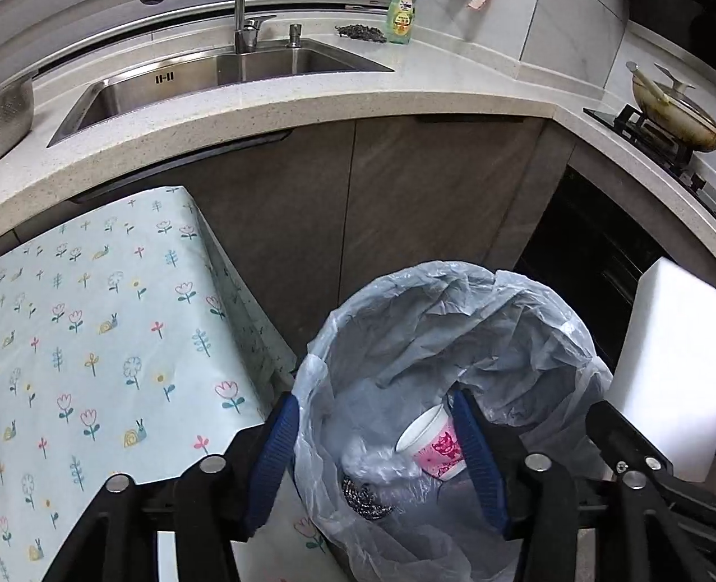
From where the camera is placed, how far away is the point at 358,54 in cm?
60.1

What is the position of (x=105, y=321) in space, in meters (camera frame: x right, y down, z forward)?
(-0.204, 0.022, 0.223)

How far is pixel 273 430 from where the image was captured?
0.094 m

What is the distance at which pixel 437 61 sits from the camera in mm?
652

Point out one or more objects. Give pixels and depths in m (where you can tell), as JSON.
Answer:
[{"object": "green soap bottle", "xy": [402, 12], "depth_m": 0.701}, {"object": "pan", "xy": [676, 110]}, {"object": "flowered table", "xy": [93, 346], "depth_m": 0.207}, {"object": "steel scourer", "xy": [368, 497], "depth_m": 0.364}, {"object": "pink-and-white paper cup", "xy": [432, 441], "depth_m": 0.394}, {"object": "sink", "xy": [222, 77], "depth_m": 0.673}]

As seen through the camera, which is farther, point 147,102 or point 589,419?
point 147,102

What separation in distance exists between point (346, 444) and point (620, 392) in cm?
33.1

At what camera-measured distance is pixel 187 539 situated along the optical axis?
0.160ft

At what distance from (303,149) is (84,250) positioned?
1.021ft

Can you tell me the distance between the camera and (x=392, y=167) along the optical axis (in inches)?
22.00

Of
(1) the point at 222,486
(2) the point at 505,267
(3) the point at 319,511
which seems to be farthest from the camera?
(2) the point at 505,267

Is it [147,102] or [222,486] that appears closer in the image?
[222,486]

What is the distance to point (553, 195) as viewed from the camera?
732mm

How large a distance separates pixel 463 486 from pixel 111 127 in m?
0.624

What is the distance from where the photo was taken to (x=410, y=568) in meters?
0.150

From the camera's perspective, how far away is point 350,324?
24.7cm

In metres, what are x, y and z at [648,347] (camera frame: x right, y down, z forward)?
(0.130, 0.024, 0.113)

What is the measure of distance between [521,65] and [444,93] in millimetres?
389
